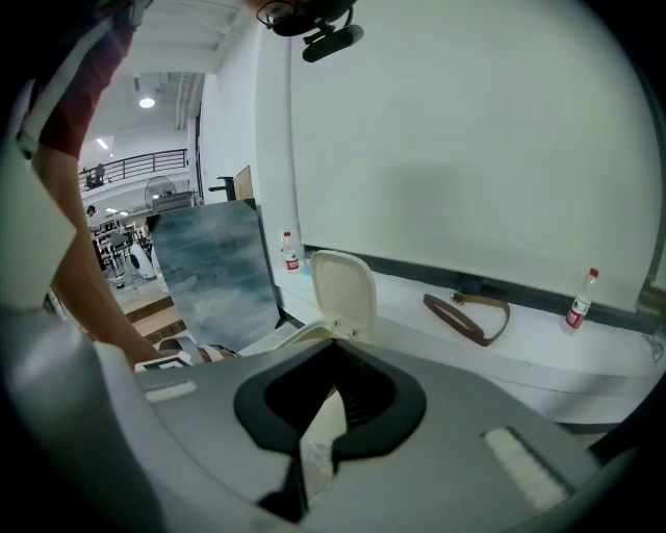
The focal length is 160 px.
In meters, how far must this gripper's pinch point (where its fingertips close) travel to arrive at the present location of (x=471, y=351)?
0.47

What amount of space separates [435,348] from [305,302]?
59.8 centimetres

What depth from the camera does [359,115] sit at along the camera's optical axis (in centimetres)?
49.4

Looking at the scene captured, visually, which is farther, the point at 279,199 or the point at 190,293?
the point at 279,199

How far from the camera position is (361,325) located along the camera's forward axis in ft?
1.24

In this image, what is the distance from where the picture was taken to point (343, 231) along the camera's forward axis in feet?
2.42

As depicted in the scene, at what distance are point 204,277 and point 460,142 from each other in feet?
3.60

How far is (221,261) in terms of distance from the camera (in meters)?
0.64

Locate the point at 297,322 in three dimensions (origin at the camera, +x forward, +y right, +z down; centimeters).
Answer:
(94.1, -24.0, 38.7)

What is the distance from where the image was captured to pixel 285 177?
80.2 cm

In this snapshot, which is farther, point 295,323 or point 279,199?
point 295,323

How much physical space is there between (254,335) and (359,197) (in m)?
0.95

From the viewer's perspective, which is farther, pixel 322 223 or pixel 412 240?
pixel 322 223

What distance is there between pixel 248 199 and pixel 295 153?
37.1 centimetres

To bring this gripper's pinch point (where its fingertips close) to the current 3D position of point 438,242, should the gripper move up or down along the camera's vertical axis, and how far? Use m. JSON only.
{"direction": "up", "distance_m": 0.118}

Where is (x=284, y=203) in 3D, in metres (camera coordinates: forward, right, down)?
(0.835, -0.285, -0.323)

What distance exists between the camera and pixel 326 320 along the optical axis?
461mm

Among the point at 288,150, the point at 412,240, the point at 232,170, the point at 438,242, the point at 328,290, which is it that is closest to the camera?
the point at 328,290

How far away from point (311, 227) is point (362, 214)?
33.4cm

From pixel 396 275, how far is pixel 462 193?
0.45 meters

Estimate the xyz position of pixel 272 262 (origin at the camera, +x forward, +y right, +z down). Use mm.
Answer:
(856, -357, 11)

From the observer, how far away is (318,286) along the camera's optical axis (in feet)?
1.40

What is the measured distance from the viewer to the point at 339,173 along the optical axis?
25.53 inches

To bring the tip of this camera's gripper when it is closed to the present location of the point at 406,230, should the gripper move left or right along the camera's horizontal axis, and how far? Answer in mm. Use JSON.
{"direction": "right", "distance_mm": 271}

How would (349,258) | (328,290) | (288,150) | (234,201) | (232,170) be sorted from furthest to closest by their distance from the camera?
(232,170)
(288,150)
(234,201)
(328,290)
(349,258)

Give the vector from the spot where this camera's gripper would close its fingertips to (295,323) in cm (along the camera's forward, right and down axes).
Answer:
(86.2, -25.5, 35.3)

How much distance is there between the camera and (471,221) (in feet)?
1.31
